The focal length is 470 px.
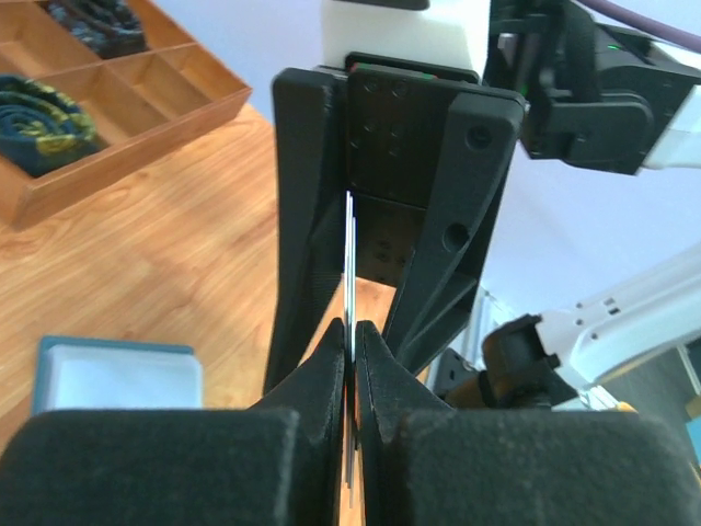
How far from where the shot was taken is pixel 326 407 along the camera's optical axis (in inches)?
3.14

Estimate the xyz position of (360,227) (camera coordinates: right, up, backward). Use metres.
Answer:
(0.005, 0.015, -0.206)

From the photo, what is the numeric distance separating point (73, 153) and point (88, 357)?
0.16m

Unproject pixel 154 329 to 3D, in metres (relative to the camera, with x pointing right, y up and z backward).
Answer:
(-0.153, -0.052, -0.372)

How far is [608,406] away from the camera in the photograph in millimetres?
783

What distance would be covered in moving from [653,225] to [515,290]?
0.22 m

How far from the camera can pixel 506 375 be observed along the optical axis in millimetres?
432

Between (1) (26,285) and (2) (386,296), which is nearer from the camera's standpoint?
(1) (26,285)

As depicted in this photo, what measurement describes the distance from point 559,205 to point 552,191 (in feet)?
0.08

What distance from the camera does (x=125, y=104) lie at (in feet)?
1.54

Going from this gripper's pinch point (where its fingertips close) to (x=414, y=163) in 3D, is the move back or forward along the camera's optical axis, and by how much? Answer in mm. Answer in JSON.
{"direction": "forward", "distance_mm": 24}

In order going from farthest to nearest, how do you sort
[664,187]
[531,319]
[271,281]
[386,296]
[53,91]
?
1. [664,187]
2. [386,296]
3. [271,281]
4. [531,319]
5. [53,91]

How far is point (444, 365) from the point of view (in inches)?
22.39

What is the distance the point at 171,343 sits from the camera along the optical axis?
374mm

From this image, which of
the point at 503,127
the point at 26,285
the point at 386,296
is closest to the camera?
the point at 503,127

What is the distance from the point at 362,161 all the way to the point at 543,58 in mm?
111

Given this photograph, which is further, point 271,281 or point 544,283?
point 544,283

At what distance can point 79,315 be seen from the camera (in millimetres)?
342

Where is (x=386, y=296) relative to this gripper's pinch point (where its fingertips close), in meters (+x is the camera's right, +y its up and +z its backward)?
(0.043, -0.022, -0.447)

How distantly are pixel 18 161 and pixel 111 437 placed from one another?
1.230 ft

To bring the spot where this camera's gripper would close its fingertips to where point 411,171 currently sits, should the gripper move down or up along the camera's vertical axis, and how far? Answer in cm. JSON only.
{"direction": "up", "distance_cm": 5.4}

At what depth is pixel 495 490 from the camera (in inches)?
1.19

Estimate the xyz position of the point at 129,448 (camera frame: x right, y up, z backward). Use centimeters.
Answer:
(-1.5, -1.3, -3.2)

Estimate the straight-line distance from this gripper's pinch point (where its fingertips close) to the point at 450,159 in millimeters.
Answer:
61

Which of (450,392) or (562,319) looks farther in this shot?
(450,392)

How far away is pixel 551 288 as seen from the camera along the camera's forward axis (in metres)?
0.76

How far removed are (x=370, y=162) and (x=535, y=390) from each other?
32.7 centimetres
